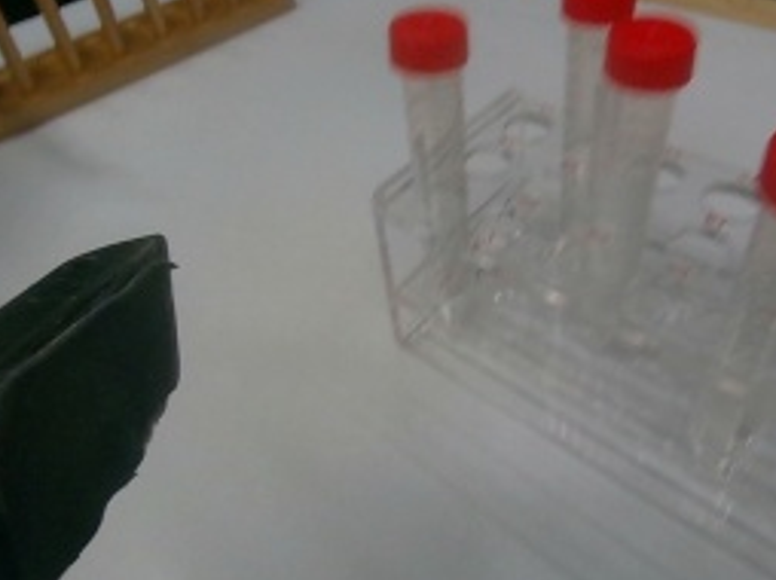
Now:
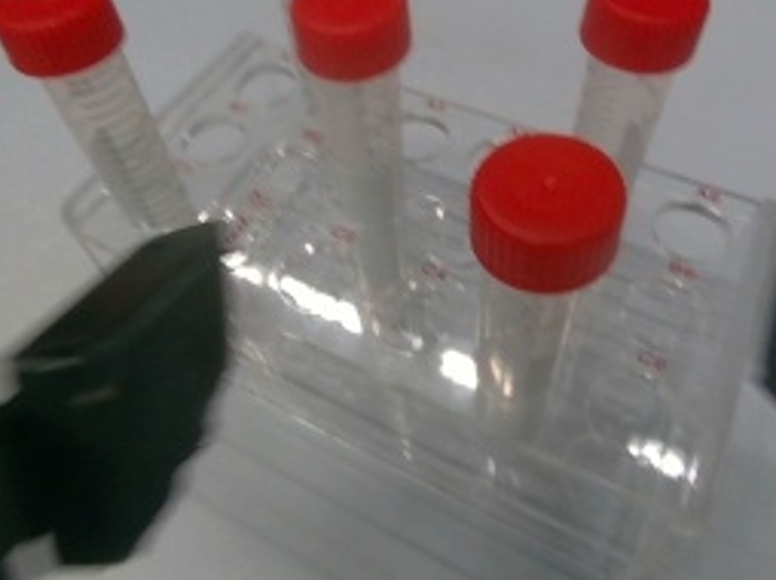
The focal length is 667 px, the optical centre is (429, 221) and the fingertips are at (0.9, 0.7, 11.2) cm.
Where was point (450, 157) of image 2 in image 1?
[684, 195]
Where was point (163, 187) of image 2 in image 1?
[447, 188]
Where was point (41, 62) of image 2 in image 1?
[416, 64]
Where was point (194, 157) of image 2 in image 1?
[471, 169]
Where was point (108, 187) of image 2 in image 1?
[417, 175]
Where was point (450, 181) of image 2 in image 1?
[671, 222]
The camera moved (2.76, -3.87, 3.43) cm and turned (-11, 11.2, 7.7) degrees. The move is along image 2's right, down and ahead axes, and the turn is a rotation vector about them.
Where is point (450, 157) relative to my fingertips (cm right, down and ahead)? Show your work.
Same point in image 1: (684, 195)
Lens distortion: small
With the camera's turn undone = (684, 195) rotated by (11, -11.2, -7.7) degrees = (535, 44)
Disparity in y = 44 - 157 = -113 px
Pixels from centre = 44 - 221 = -177 px
Depth = (focal length × move down - pixels from centre × move ahead) / disparity = (667 × (-3.87) - (-177) × 3.43) / (-113) = (-2581.29 - (-607.11)) / (-113) = -1974.18 / (-113) = 17.5 cm
Right of the camera = (x - centre x) × depth / focal length = (450 - 429) × 17.5 / 667 = 0.6 cm
Down from the camera = (y - centre y) × depth / focal length = (157 - 221) × 17.5 / 667 = -1.7 cm
From the fingertips = (right, down, depth) - fingertips = (0.6, -1.7, 17.5) - (0.9, 0.7, 11.2) = (-0.3, -2.4, 6.3) cm
Between the fingers? no
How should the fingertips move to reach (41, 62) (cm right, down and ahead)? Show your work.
Same point in image 1: (416, 64)
Lens distortion: small
With the camera's turn undone = (416, 64) rotated by (11, -11.2, -7.7) degrees = (245, -73)
Disparity in x = 245 - 41 = 204 px
Pixels from centre = 245 - 429 = -184 px
Depth = (focal length × move right - pixels from centre × move ahead) / disparity = (667 × 2.76 - (-184) × 3.43) / 204 = (1840.92 - (-631.12)) / 204 = 2472.04 / 204 = 12.1 cm
Right of the camera = (x - centre x) × depth / focal length = (41 - 429) × 12.1 / 667 = -7.0 cm
Down from the camera = (y - centre y) × depth / focal length = (62 - 221) × 12.1 / 667 = -2.9 cm
From the fingertips = (right, down, depth) - fingertips = (-7.0, -2.9, 12.1) - (0.9, 0.7, 11.2) = (-7.9, -3.6, 0.9) cm
Between the fingers? no
